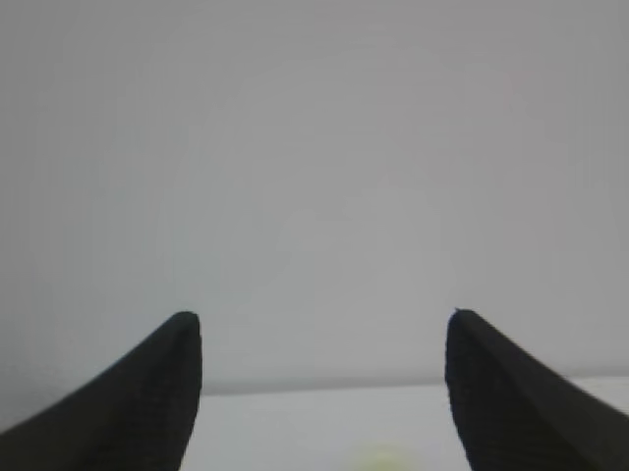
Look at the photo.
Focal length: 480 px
camera-nearest of the spot at <39, 294> and the spot at <480, 339>: spot at <480, 339>
distance from camera to the spot at <519, 101> (mm): 591
the spot at <483, 218> range from camera (mm): 637
depth of the spot at <335, 301> (mm): 671
the spot at <421, 271> range from camera (mm): 660
the spot at <610, 286> distance to camera (mm): 672
